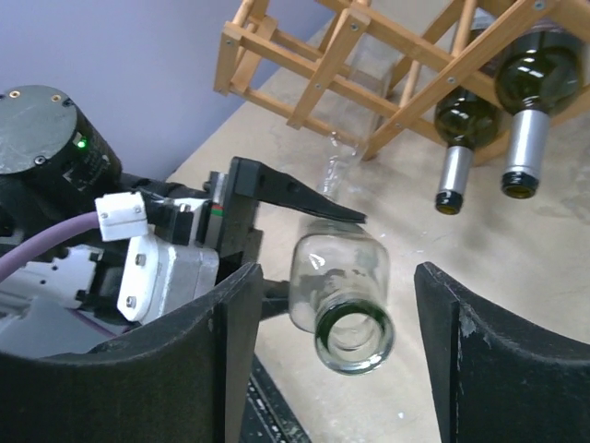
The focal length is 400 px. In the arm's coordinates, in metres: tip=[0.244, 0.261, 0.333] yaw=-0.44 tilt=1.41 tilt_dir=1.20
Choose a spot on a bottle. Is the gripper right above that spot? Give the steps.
Bottle: at (540, 76)
Where the gripper would land: (466, 381)
Offset right in the picture ≈ 0.117 m
Offset up in the picture ≈ 0.207 m
Picture right, in the arm's axes = (cos(yaw), sin(yaw)) = (cos(-0.44), sin(-0.44)) = (0.905, -0.426)
Picture up, in the arm's axes = (-sin(yaw), cos(yaw)) = (0.426, 0.905)
Move = offset right × picture right + offset up × picture up = 0.117 × (0.905, -0.426) + 0.207 × (0.426, 0.905) = (0.194, 0.137) m
Goal = tip + move = (0.244, 0.261) + (0.194, 0.137) = (0.438, 0.398) m
Distance to move = √(0.194² + 0.137²) = 0.237 m
Lined up (within 0.02 m)? 0.237 ≥ 0.02, so no
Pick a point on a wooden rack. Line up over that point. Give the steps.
Wooden rack: at (255, 41)
Where the gripper would land: (466, 381)
Offset right in the picture ≈ -0.137 m
Offset up in the picture ≈ 0.318 m
Picture right, in the arm's axes = (cos(yaw), sin(yaw)) = (cos(-0.44), sin(-0.44)) = (0.905, -0.426)
Picture up, in the arm's axes = (-sin(yaw), cos(yaw)) = (0.426, 0.905)
Move = offset right × picture right + offset up × picture up = -0.137 × (0.905, -0.426) + 0.318 × (0.426, 0.905) = (0.011, 0.346) m
Goal = tip + move = (0.244, 0.261) + (0.011, 0.346) = (0.255, 0.607) m
Distance to move = √(0.011² + 0.346²) = 0.346 m
Lined up before moving (within 0.02 m)? 0.346 ≥ 0.02, so no
